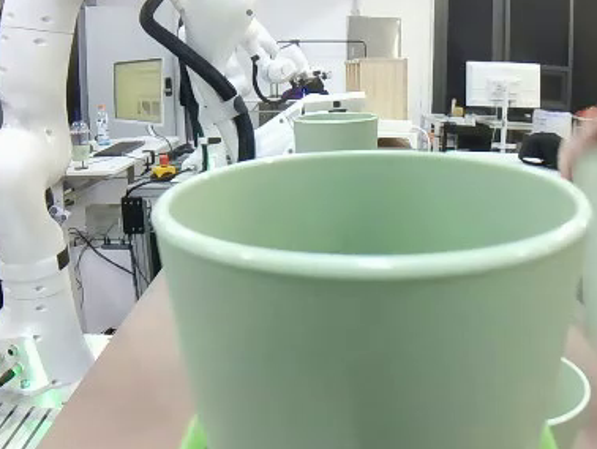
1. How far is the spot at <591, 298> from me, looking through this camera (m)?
0.409 metres
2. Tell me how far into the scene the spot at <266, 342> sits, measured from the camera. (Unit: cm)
7.6 centimetres
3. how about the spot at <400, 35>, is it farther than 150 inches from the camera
Yes
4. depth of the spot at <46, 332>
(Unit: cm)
79.4 centimetres
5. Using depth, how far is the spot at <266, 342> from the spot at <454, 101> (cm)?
535.7 centimetres
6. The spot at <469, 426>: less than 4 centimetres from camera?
No
